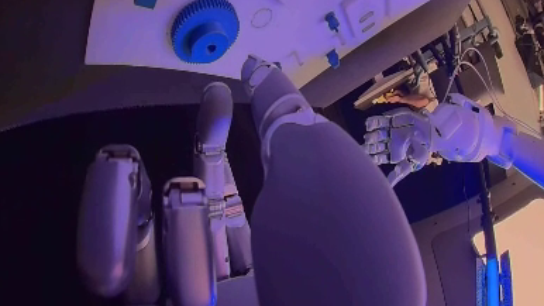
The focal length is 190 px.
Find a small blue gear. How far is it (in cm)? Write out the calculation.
Location: (203, 30)
Edge pixels: (190, 2), (218, 57)
Size in pixels = √((218 − 190)² + (57 − 2)²) = 62 px
Physical size ≈ 4.6 cm
Depth = focal length × physical size / size in pixels = 190 × 4.6 / 62 = 14.1 cm
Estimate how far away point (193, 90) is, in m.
0.25
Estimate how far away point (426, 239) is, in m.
1.70
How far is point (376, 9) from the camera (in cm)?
20.8
